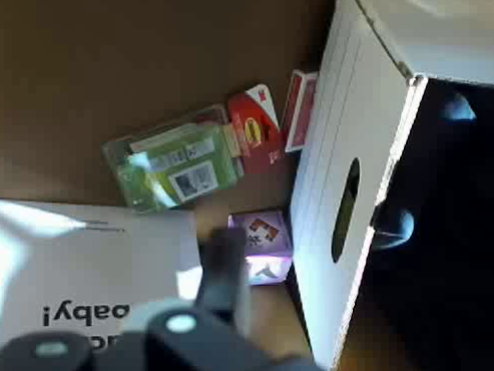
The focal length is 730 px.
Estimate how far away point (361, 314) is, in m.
0.760
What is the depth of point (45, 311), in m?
0.666
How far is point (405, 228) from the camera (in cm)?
56.4
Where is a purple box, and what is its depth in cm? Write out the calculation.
Pixel: (266, 228)
Endpoints: (256, 211), (268, 283)
Span in the image = sqrt((268 - 256)^2 + (283 - 211)^2) = 73 px
True span: about 8.3 cm
Distance = focal length * true span / span in the image = 730 * 8.3 / 73 = 83.0 cm
